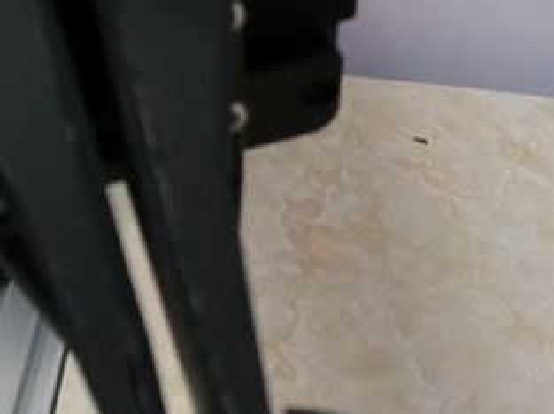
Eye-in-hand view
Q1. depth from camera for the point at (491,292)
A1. 55.4 cm.

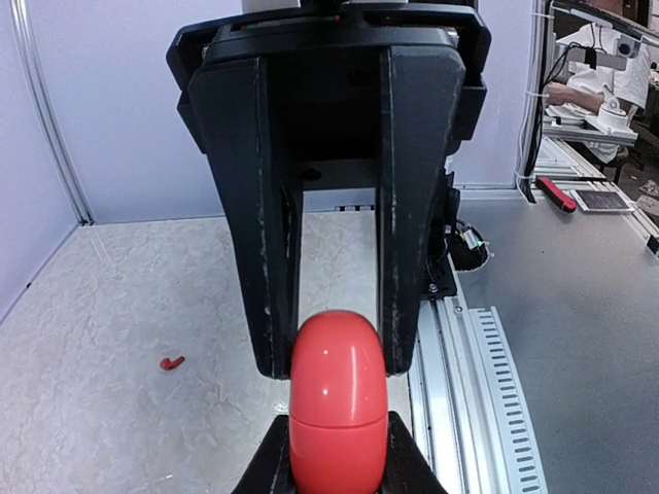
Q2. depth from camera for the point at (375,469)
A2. 6.2 cm.

